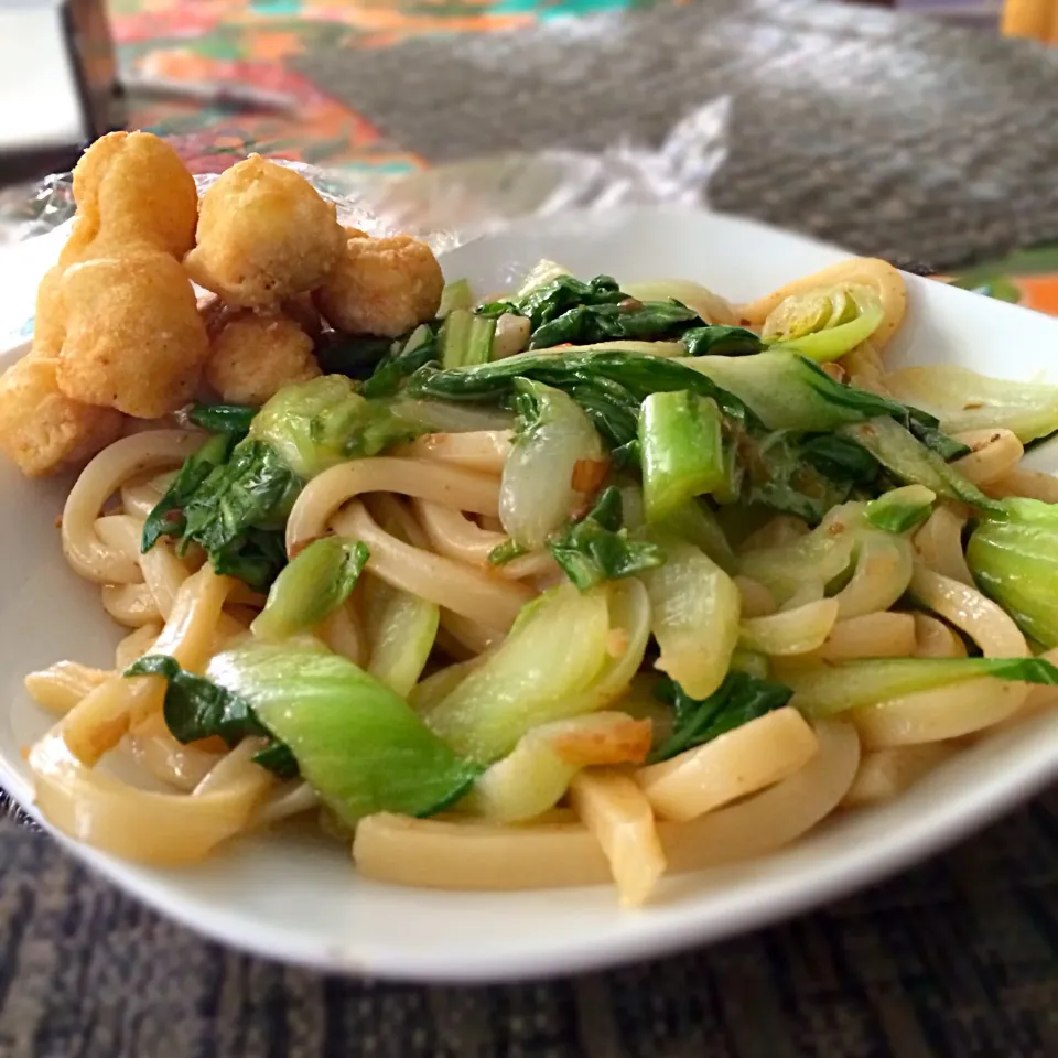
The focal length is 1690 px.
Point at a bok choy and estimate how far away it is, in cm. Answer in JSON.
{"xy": [268, 474], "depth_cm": 28.2}
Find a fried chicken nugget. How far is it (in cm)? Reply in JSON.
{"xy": [130, 334], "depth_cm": 28.3}
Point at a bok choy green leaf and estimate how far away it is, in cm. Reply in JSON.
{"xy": [344, 731], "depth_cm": 24.3}
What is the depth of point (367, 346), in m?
0.31
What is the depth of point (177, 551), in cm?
28.9
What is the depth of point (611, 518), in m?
0.27
